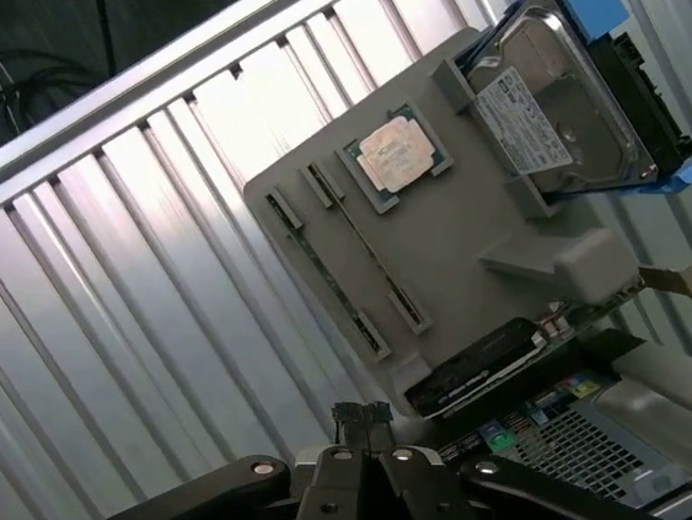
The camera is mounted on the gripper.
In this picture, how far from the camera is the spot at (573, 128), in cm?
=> ~24.5 cm
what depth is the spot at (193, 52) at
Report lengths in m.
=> ~0.355 m
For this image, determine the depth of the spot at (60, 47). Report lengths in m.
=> ~1.165 m
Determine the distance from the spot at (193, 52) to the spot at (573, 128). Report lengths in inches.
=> ~10.5 in
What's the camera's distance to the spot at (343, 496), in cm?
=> ~8.7 cm
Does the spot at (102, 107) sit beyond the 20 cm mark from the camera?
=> Yes
